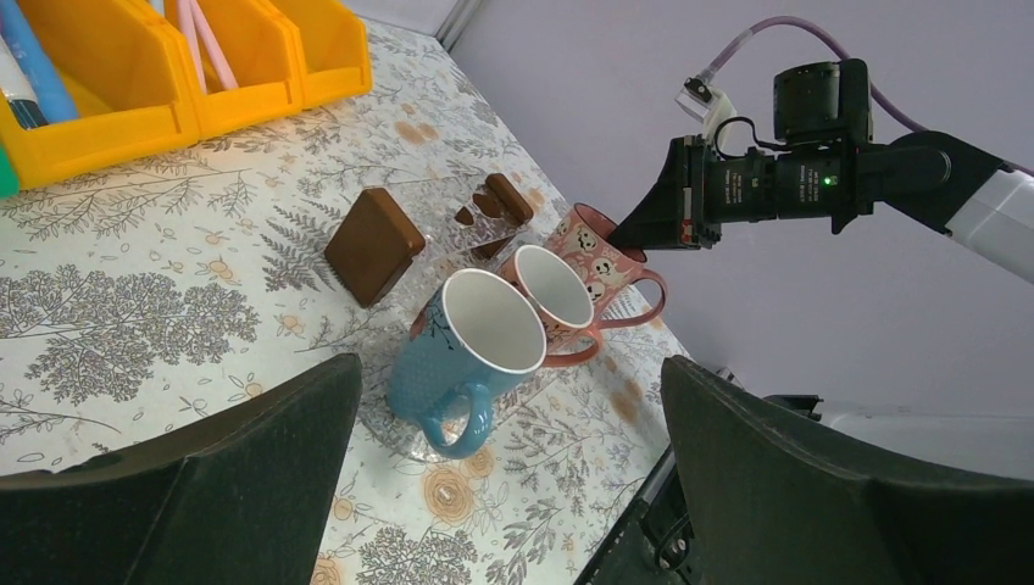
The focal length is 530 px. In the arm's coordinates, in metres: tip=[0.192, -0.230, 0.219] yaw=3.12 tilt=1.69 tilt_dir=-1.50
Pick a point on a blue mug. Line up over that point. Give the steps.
Blue mug: at (457, 372)
Where the gripper would land: below the image
Gap right in the image ≈ 0.048 m
Gap up in the image ≈ 0.108 m
Image right, in the arm's axes = (cos(yaw), sin(yaw)) = (cos(3.12), sin(3.12)) = (-1.000, 0.022)
Image up, in the arm's axes = (-sin(yaw), cos(yaw)) = (-0.022, -1.000)
Move = gap right × image right + gap up × image up = 0.048 × (-1.000, 0.022) + 0.108 × (-0.022, -1.000) = (-0.050, -0.107) m
New position = tip + move = (0.192, -0.230) + (-0.050, -0.107) = (0.142, -0.337) m
Distance to move = √((-0.050)² + (-0.107)²) = 0.118 m
Lined up before the move (within 0.02 m)? 0.118 ≥ 0.02, so no
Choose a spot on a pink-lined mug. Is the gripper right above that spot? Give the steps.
Pink-lined mug: at (609, 267)
Where the gripper would land: below the image
Gap right in the image ≈ 0.172 m
Gap up in the image ≈ 0.275 m
Image right, in the arm's axes = (cos(yaw), sin(yaw)) = (cos(3.12), sin(3.12)) = (-1.000, 0.022)
Image up, in the arm's axes = (-sin(yaw), cos(yaw)) = (-0.022, -1.000)
Move = gap right × image right + gap up × image up = 0.172 × (-1.000, 0.022) + 0.275 × (-0.022, -1.000) = (-0.178, -0.271) m
New position = tip + move = (0.192, -0.230) + (-0.178, -0.271) = (0.014, -0.501) m
Distance to move = √((-0.178)² + (-0.271)²) = 0.324 m
Lined up (within 0.02 m)? 0.324 ≥ 0.02, so no
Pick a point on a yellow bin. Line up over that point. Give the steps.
Yellow bin: at (112, 54)
Where the gripper would land: below the image
Gap right in the image ≈ -0.226 m
Gap up in the image ≈ 0.274 m
Image right, in the arm's axes = (cos(yaw), sin(yaw)) = (cos(3.12), sin(3.12)) = (-1.000, 0.022)
Image up, in the arm's axes = (-sin(yaw), cos(yaw)) = (-0.022, -1.000)
Move = gap right × image right + gap up × image up = -0.226 × (-1.000, 0.022) + 0.274 × (-0.022, -1.000) = (0.220, -0.279) m
New position = tip + move = (0.192, -0.230) + (0.220, -0.279) = (0.412, -0.509) m
Distance to move = √(0.220² + (-0.279)²) = 0.355 m
Lined up before the move (within 0.02 m)? 0.355 ≥ 0.02, so no
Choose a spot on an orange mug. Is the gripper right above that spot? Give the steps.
Orange mug: at (540, 274)
Where the gripper would land: below the image
Gap right in the image ≈ 0.111 m
Gap up in the image ≈ 0.241 m
Image right, in the arm's axes = (cos(yaw), sin(yaw)) = (cos(3.12), sin(3.12)) = (-1.000, 0.022)
Image up, in the arm's axes = (-sin(yaw), cos(yaw)) = (-0.022, -1.000)
Move = gap right × image right + gap up × image up = 0.111 × (-1.000, 0.022) + 0.241 × (-0.022, -1.000) = (-0.116, -0.239) m
New position = tip + move = (0.192, -0.230) + (-0.116, -0.239) = (0.076, -0.469) m
Distance to move = √((-0.116)² + (-0.239)²) = 0.266 m
Lined up (within 0.02 m)? 0.266 ≥ 0.02, so no
